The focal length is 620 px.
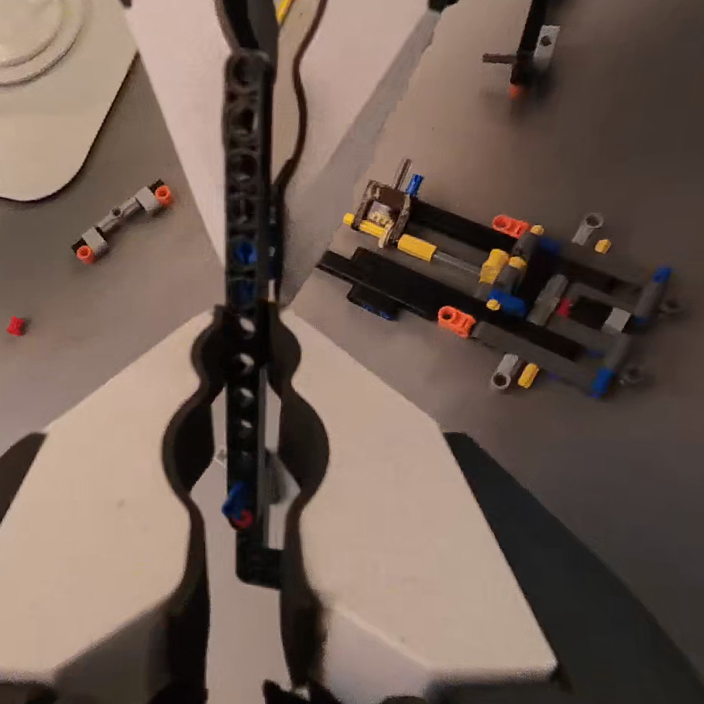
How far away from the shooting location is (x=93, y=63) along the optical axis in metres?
0.356

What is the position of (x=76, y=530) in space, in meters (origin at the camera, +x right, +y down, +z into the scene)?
(-0.035, 0.022, 0.073)

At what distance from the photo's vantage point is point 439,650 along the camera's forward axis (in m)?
0.066

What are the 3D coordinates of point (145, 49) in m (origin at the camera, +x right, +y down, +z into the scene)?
(-0.043, -0.062, 0.125)

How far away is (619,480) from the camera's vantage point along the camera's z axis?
258 millimetres

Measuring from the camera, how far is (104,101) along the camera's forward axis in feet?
1.132

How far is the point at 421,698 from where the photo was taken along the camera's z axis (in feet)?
0.205

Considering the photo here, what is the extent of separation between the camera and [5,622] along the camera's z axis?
6.1 cm

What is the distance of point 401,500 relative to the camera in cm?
8.4

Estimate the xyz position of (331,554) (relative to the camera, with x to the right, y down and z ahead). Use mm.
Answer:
(-3, 25, 75)

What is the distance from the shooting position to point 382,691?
6.6 cm

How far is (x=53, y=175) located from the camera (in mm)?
329
